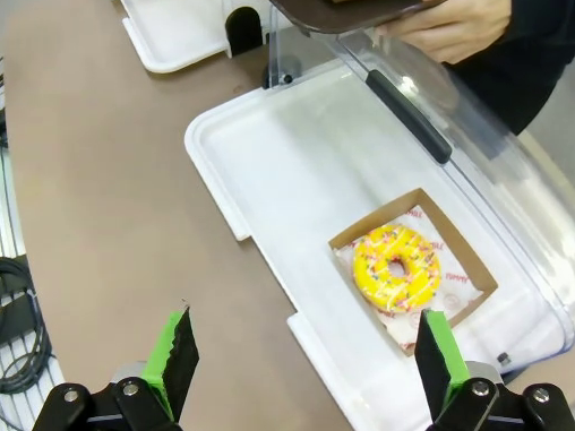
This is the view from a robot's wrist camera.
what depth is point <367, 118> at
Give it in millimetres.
Around 526 mm.
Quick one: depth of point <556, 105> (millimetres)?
Around 1711 mm.
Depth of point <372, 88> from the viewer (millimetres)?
Around 305 mm.
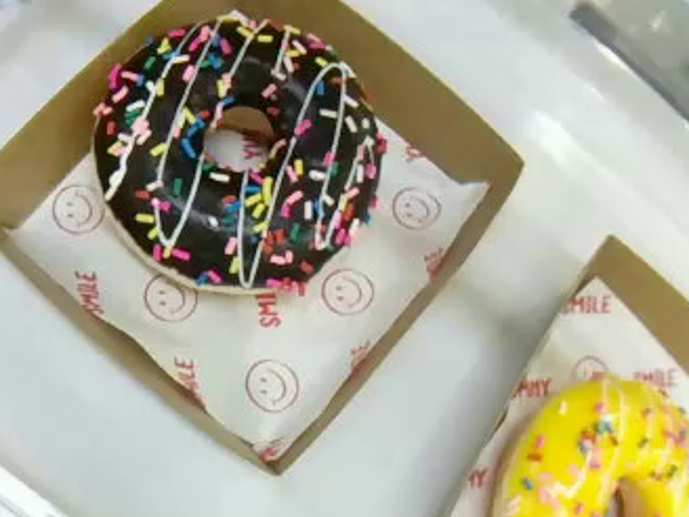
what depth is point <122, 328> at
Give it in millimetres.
Around 238 mm.
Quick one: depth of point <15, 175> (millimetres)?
Around 227 mm.
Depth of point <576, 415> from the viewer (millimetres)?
Around 241 mm.
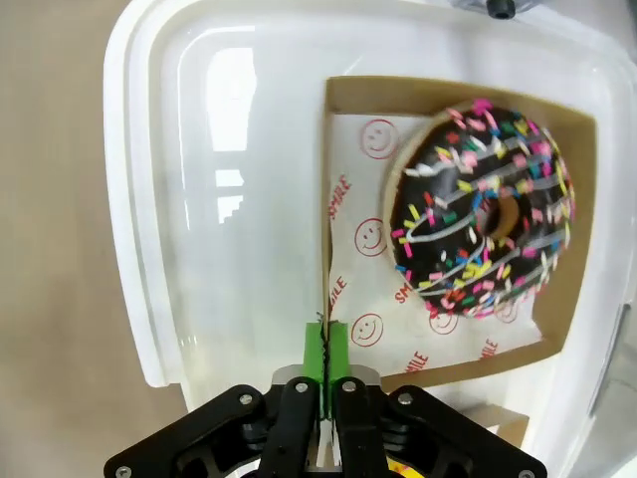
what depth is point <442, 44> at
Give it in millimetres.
Around 142 mm.
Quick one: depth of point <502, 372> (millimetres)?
Around 175 mm.
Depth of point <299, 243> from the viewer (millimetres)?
Around 155 mm.
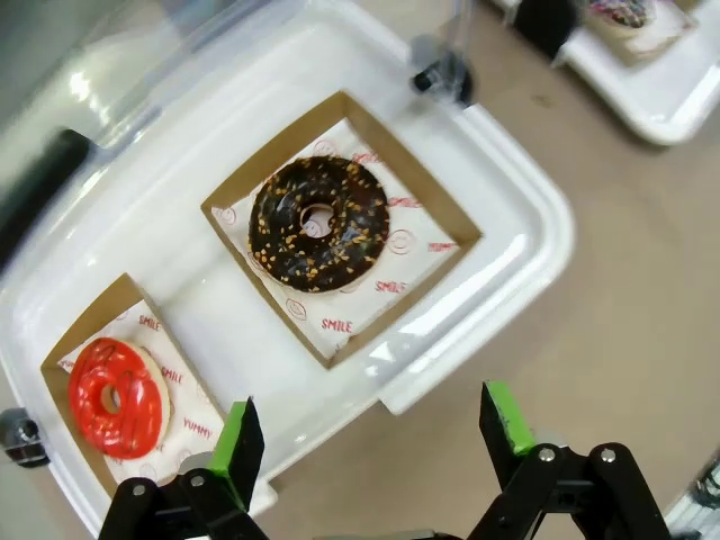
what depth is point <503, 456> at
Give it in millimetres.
Around 105 mm.
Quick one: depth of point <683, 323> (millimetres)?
Around 256 mm.
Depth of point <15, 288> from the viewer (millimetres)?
Around 294 mm.
